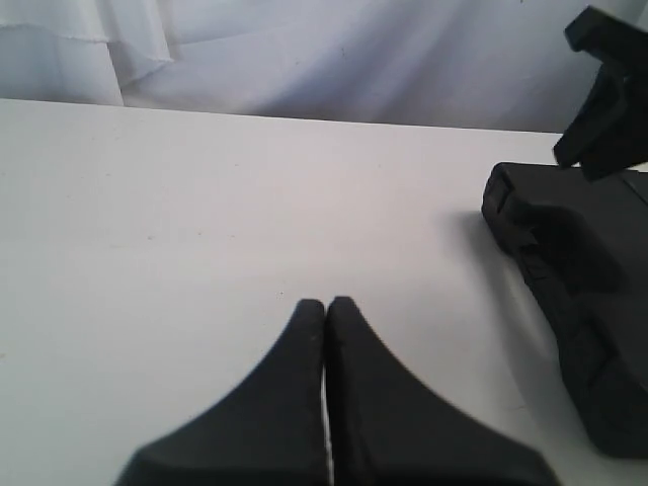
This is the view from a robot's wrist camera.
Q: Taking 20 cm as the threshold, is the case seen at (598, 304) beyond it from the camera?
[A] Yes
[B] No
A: A
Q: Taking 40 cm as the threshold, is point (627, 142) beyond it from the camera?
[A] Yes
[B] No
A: B
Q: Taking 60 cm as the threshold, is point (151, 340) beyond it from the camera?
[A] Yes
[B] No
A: B
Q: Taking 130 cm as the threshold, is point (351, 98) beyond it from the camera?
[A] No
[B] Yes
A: A
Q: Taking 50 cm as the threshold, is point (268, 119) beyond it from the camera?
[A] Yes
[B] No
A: A
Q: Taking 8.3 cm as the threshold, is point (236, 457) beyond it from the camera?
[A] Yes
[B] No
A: B
